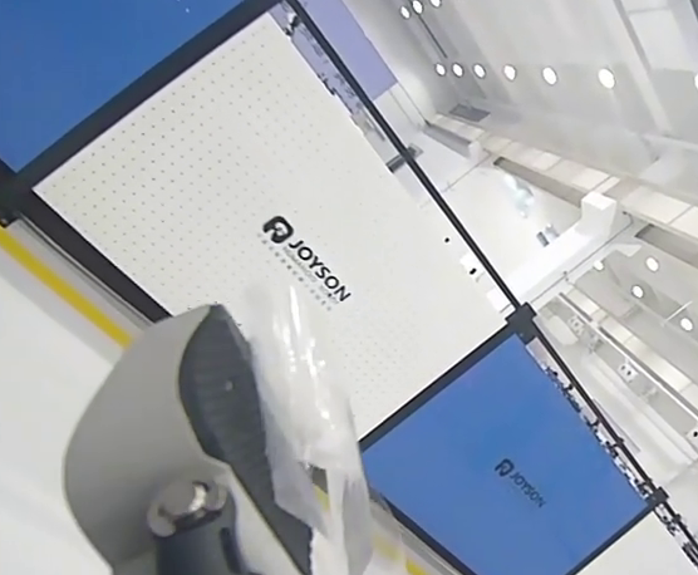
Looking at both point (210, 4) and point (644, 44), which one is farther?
point (644, 44)

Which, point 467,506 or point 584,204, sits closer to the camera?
point 467,506

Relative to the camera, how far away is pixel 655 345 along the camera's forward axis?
1243.7 centimetres

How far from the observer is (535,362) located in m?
2.557

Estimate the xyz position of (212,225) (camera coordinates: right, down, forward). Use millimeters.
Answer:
(-457, -215, 2339)

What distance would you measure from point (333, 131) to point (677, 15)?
10408 millimetres

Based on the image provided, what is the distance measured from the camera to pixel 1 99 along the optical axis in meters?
2.195

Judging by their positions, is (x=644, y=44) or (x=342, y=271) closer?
(x=342, y=271)

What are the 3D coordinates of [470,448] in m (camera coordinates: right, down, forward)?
(0.532, 0.733, 2.676)

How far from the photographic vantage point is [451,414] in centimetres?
261.4

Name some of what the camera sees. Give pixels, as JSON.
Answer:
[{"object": "clear plastic bag", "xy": [311, 412]}]

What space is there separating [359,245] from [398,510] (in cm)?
125.0

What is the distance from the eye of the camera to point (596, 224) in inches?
526.75

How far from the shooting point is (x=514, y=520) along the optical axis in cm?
282.0

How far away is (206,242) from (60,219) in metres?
0.441

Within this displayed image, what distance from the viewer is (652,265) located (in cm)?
1314.1

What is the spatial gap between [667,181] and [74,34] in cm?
1320.4

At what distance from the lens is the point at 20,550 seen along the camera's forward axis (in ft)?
4.546
